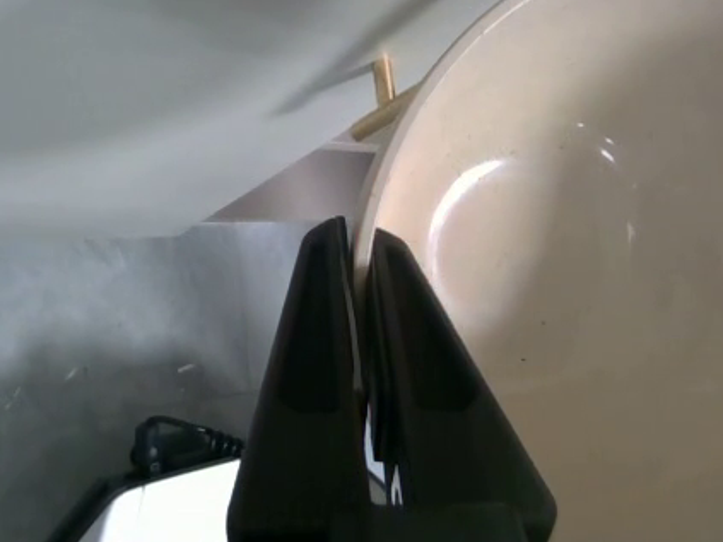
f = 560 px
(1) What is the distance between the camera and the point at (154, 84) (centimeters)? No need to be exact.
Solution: 28 cm.
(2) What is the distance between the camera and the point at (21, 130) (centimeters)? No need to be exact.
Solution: 30 cm.
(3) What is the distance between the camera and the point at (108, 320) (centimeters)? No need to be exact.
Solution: 74 cm.
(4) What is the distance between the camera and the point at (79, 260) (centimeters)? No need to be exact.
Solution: 73 cm.
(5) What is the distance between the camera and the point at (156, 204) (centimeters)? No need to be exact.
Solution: 54 cm.
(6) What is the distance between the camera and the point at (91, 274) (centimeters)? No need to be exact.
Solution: 73 cm.
